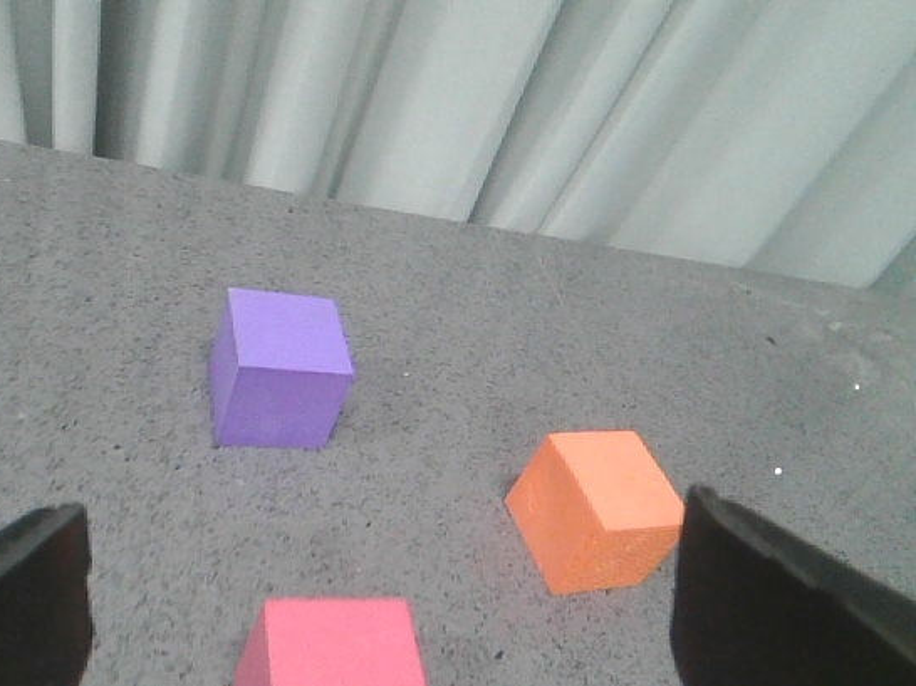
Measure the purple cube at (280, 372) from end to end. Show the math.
Physical size ~ 8.2 cm
Opposite edges: (278, 444), (284, 294)
Apparent size = sqrt((284 - 278)**2 + (444 - 294)**2) = 150 px
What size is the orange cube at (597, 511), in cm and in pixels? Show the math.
Physical size ~ 9.5 cm
Opposite edges: (557, 433), (635, 583)
Apparent size = sqrt((635 - 557)**2 + (583 - 433)**2) = 169 px
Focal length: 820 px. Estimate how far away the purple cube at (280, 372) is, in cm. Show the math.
Depth = focal length * physical size / apparent size = 820 * 8.2 / 150 = 44.8 cm
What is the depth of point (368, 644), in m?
0.311
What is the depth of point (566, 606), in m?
0.430
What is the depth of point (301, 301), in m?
0.451
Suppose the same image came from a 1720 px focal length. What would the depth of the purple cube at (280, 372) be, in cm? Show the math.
Depth = focal length * physical size / apparent size = 1720 * 8.2 / 150 = 94.0 cm
